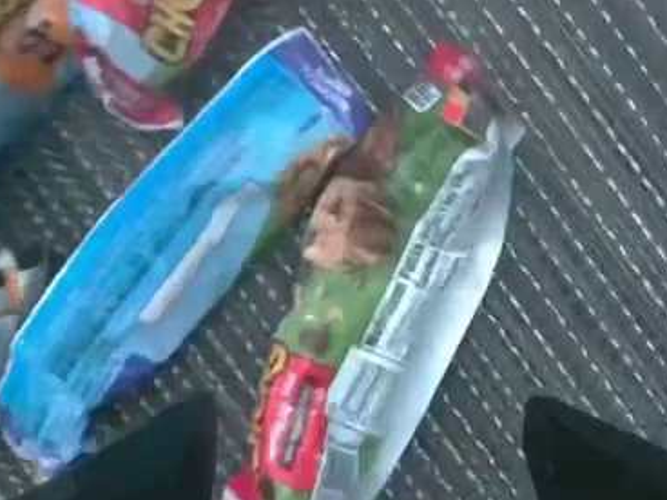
**Question:** Suppose you trimmed away the left half of the picture. Would most of the blue bar at pixel (x=174, y=269) remain?
**Answer:** no

**Question:** If detections are sorted by top-left-origin y in descending order, which comes first, the blue bar at pixel (x=174, y=269) or the green-and-red bar at pixel (x=372, y=359)?
**Answer:** the green-and-red bar

**Question:** An arm moving in from the image's right side grabs the first object it reaches horizontally. Which is it, the blue bar at pixel (x=174, y=269) or the green-and-red bar at pixel (x=372, y=359)?
**Answer:** the green-and-red bar

